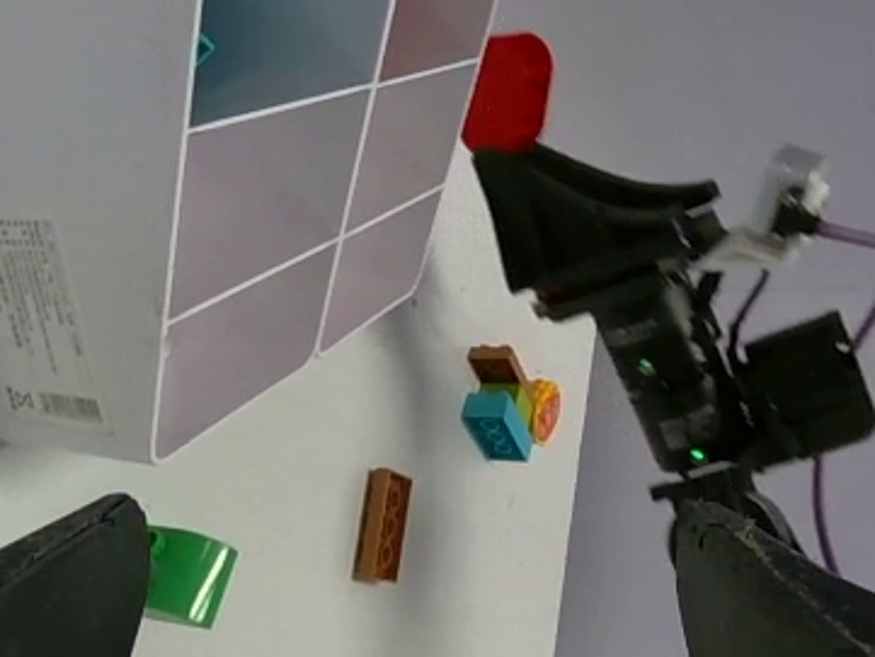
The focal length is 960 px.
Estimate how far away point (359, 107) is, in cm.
30.9
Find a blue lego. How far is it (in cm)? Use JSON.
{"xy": [490, 415], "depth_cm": 66.5}
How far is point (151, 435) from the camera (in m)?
0.280
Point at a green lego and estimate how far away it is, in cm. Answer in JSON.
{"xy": [187, 575], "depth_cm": 35.2}
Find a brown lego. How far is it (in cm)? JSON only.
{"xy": [389, 495], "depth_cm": 55.3}
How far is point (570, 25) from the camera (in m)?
0.653
